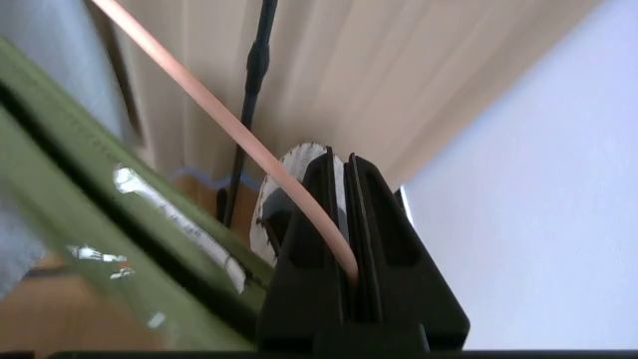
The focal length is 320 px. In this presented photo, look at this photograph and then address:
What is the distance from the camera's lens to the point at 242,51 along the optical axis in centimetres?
76.1

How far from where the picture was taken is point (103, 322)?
87.9 cm

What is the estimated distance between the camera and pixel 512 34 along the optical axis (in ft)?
2.50

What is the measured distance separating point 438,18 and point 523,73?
0.930ft

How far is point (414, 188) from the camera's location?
1.24 meters

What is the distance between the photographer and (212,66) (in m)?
0.80

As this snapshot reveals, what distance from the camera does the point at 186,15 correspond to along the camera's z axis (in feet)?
2.22

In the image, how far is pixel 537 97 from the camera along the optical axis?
0.81m

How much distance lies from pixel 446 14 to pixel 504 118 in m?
0.34

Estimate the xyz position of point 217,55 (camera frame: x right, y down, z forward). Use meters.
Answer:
(-0.244, -0.307, 0.773)

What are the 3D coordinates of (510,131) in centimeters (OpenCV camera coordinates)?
(53.2, -14.1, 88.2)

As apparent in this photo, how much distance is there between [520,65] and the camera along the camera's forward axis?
814mm

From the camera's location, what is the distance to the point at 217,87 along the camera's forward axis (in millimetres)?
859

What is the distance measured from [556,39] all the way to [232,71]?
78.6 centimetres

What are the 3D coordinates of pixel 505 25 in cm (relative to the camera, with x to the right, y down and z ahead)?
(44.1, -36.9, 74.6)

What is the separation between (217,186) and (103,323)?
53.5cm

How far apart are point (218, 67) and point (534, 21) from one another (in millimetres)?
762

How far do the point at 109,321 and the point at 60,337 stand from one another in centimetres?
11.1
